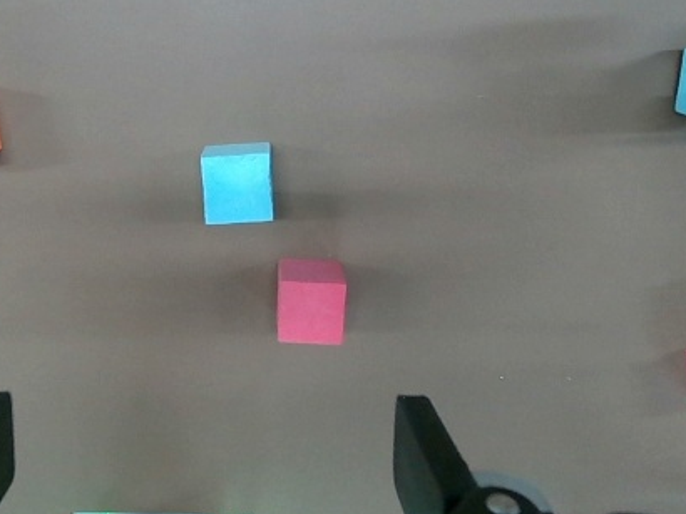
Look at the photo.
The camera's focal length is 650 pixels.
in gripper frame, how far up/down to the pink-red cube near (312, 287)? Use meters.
0.080 down
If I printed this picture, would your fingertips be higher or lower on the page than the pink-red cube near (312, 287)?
lower
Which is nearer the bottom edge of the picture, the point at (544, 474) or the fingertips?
the point at (544, 474)
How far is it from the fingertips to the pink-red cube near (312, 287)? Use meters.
0.411
